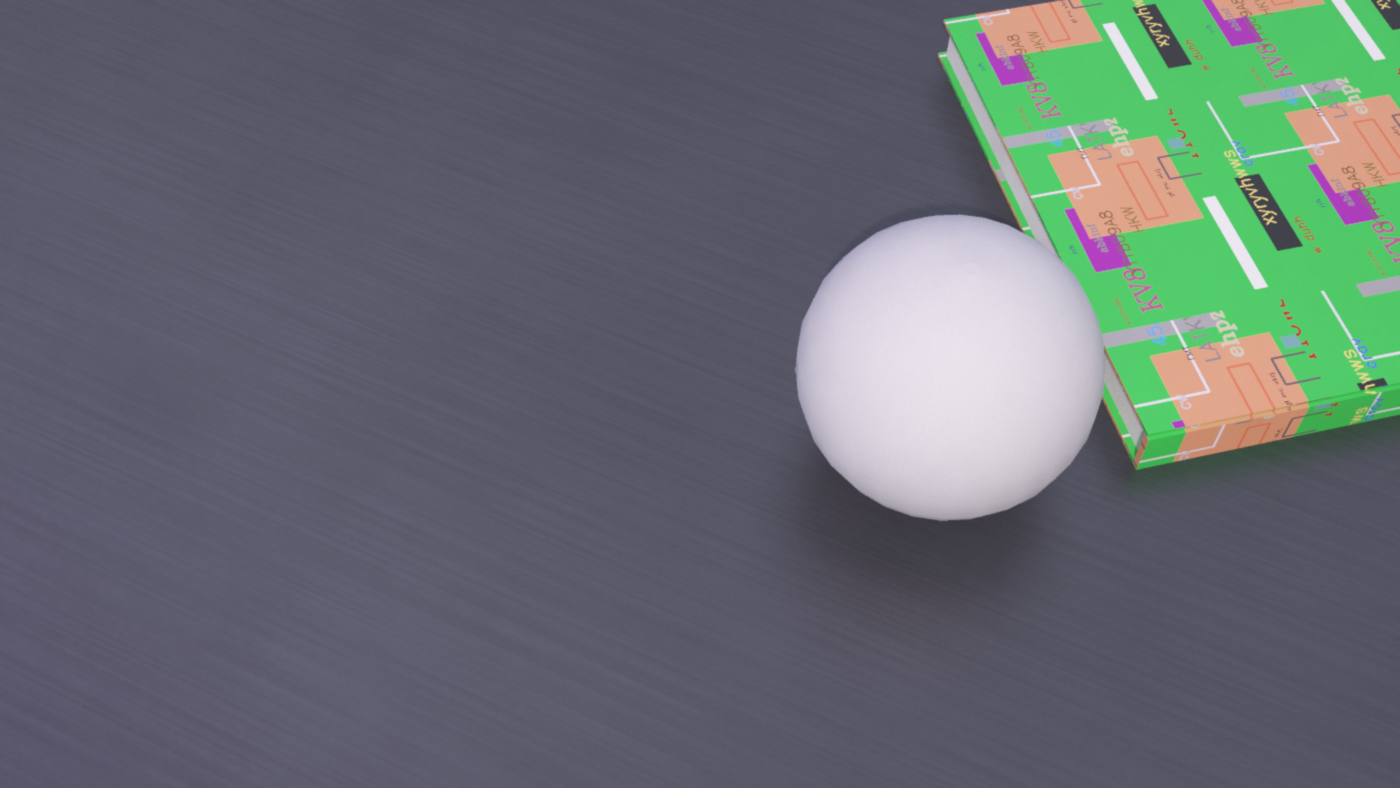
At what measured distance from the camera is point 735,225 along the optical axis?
1.370 ft

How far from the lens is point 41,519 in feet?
1.19

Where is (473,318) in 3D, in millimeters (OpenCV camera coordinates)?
(-57, -19, 399)

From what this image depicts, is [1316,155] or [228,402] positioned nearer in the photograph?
[228,402]

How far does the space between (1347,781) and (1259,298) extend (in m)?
0.12

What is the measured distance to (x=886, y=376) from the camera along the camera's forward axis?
321 mm

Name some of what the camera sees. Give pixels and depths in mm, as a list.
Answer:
- ball (950, 367): 316 mm

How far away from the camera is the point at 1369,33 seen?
1.454 feet

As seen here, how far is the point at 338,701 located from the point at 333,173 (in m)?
0.15

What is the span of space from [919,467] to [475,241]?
5.76 inches

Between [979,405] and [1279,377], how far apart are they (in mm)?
98

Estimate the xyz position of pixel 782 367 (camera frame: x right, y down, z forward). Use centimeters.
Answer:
(2.0, -0.7, 39.1)

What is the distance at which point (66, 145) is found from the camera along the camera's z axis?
43.2 cm

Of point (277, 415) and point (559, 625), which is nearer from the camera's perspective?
point (559, 625)

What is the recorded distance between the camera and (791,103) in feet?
1.46

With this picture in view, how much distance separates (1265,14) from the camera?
447mm

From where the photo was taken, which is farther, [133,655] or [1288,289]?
[1288,289]

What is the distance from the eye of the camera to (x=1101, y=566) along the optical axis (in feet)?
1.18
